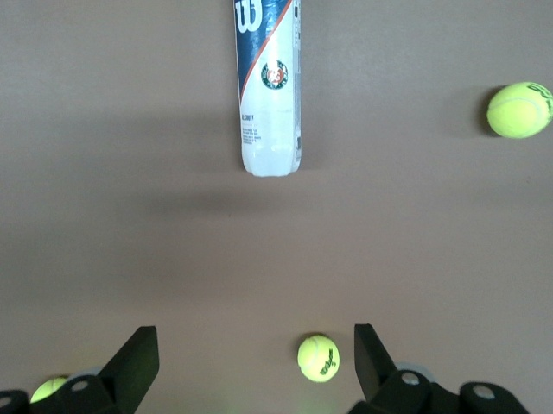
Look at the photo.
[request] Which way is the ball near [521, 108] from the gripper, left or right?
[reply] right
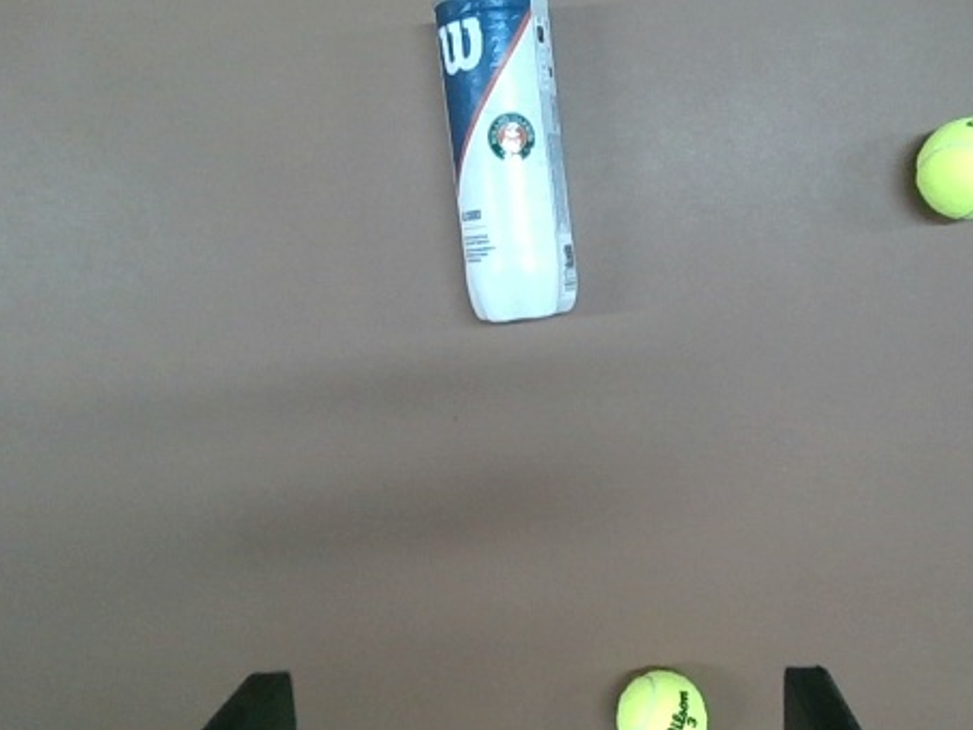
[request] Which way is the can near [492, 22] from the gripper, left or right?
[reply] left
